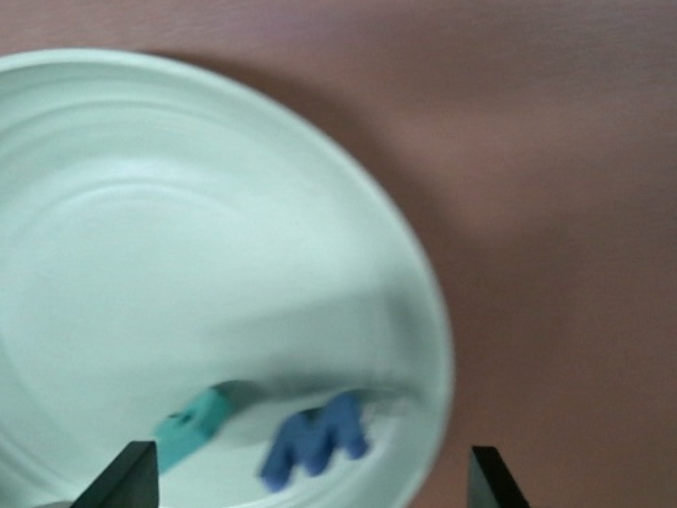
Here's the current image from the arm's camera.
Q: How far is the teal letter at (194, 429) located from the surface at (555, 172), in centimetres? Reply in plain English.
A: Measured in 3D, the distance from the teal letter at (194, 429) to the surface at (555, 172) is 14.7 centimetres.
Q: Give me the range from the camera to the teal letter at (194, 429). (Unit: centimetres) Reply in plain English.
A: The z-distance from the camera to the teal letter at (194, 429) is 17.8 centimetres.
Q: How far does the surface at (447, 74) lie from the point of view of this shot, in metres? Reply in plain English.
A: The range from the camera to the surface at (447, 74) is 0.160 metres.
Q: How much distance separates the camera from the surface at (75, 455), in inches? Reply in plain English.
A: Measured from the camera, the surface at (75, 455) is 8.2 inches away.
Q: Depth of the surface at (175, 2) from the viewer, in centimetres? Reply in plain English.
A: The z-distance from the camera to the surface at (175, 2) is 15.6 centimetres.
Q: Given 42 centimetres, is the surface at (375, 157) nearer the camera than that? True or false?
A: True.
